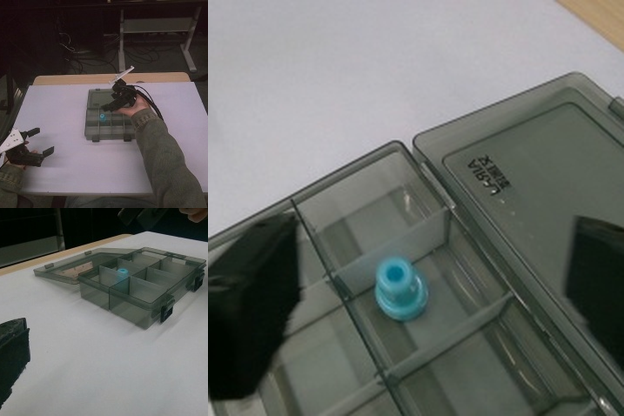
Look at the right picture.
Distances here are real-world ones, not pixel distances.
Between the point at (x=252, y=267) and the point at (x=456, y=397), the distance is 14.3 centimeters.
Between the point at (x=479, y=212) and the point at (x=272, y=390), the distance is 14.0 centimeters.
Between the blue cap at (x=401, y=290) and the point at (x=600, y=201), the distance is 13.0 centimeters.
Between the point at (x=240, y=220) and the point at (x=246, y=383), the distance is 18.9 centimeters.
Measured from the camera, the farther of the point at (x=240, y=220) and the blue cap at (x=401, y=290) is the point at (x=240, y=220).
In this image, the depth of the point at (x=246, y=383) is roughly 6.3 centimeters.
